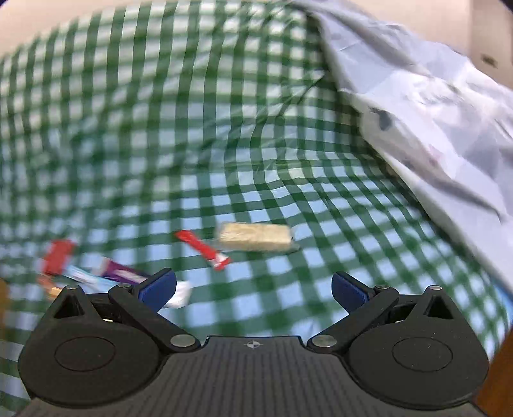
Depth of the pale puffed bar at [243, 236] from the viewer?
35.2 cm

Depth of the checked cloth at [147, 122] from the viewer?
42.0 cm

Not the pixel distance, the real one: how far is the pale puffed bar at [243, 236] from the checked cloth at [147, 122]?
30.0 cm

